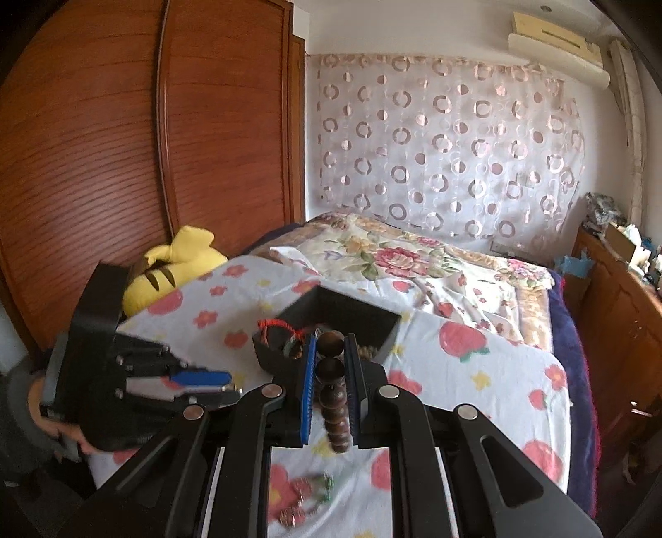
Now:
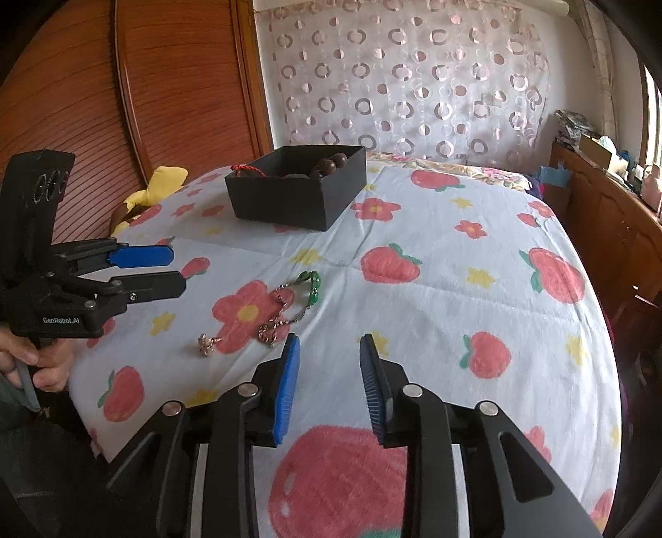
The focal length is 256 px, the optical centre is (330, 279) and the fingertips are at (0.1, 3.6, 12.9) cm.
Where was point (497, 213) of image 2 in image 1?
[510, 391]
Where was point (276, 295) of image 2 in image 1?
[295, 486]
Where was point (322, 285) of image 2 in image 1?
[335, 485]
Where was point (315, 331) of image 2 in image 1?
[324, 525]
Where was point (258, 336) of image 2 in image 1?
[279, 518]
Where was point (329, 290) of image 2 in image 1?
[340, 489]
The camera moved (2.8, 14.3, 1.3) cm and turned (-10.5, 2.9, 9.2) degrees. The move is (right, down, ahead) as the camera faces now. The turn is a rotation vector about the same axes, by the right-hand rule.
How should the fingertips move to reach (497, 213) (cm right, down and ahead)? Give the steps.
Match in image 1: (510, 391)
Lens distortion: too large to triangulate
Estimated depth ≈ 25.7 cm
Right of the camera ≈ 20.5 cm
Down from the camera ≈ -8.1 cm
From the fingertips = (right, down, depth) − fingertips = (20.5, -8.1, 25.7) − (0.1, 3.6, 12.9) = (20.4, -11.7, 12.8) cm
Between the fingers? no
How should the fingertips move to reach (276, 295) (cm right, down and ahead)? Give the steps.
Match in image 1: (295, 486)
Lens distortion: too large to triangulate
Estimated depth ≈ 19.1 cm
Right of the camera = (x − centre x) × depth / focal length = (276 − 330) × 19.1 / 256 = -4.0 cm
Down from the camera = (y − centre y) × depth / focal length = (295 − 279) × 19.1 / 256 = 1.2 cm
From the fingertips = (right, down, depth) − fingertips = (-4.0, 1.2, 19.1) − (0.1, 3.6, 12.9) = (-4.1, -2.4, 6.2) cm
Between the fingers? no
